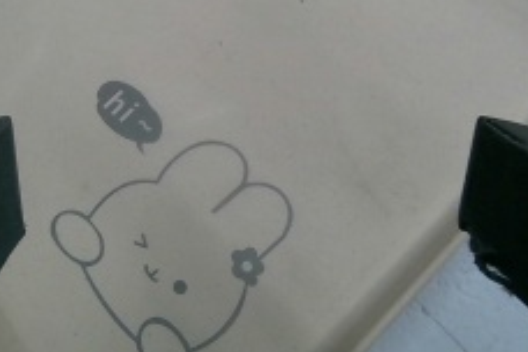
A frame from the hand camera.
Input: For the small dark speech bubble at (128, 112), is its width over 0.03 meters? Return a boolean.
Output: false
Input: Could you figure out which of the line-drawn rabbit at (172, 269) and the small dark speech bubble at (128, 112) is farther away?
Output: small dark speech bubble
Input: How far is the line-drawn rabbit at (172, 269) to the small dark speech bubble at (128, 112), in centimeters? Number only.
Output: 6.2
